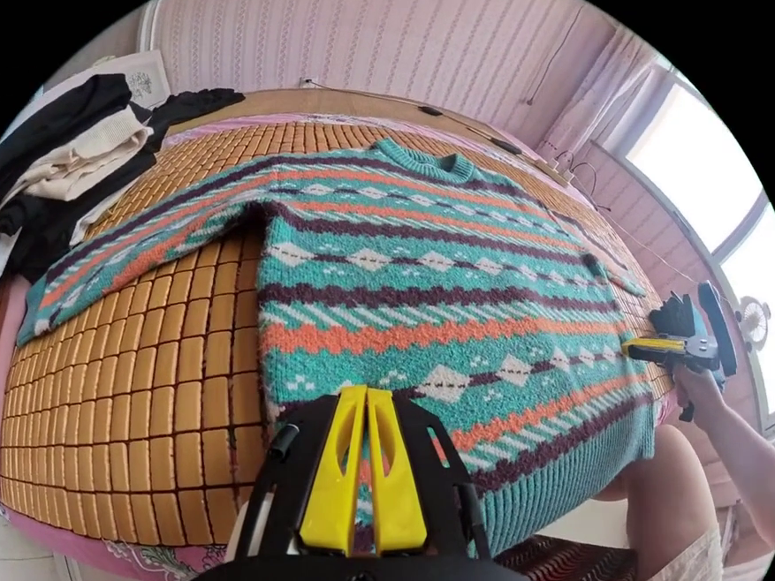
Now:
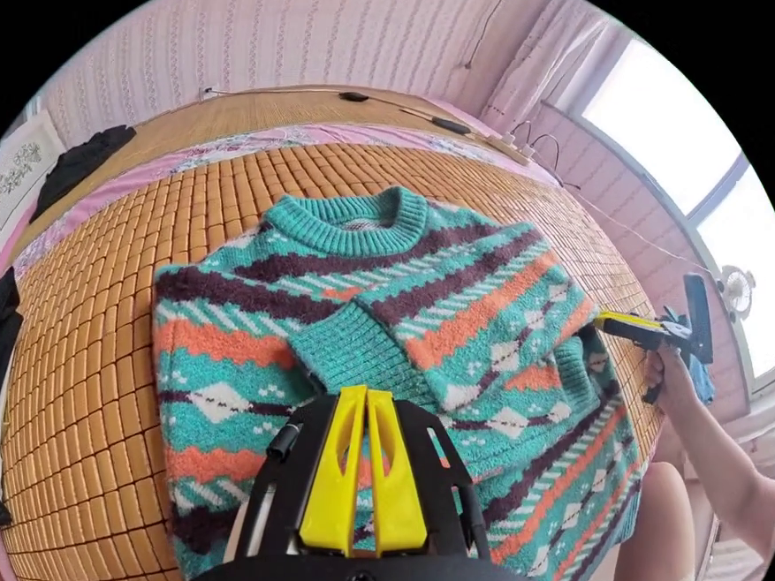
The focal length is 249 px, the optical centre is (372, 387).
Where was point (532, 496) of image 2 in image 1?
[544, 312]
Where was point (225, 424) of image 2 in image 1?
[344, 189]
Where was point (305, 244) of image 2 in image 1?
[396, 161]
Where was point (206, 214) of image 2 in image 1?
[327, 143]
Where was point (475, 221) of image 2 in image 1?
[508, 183]
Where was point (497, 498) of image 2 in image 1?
[514, 288]
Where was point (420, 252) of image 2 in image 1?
[466, 186]
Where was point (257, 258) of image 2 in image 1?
[368, 158]
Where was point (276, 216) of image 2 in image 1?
[381, 144]
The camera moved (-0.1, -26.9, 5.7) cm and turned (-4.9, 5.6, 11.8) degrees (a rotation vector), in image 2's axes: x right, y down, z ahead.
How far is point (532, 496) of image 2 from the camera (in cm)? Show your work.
In image 1: (544, 312)
Lens distortion: too large to triangulate
Depth by eye ≈ 21.3 cm
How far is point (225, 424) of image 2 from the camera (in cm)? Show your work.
In image 1: (344, 189)
Lens distortion: too large to triangulate
Depth by eye ≈ 15.9 cm
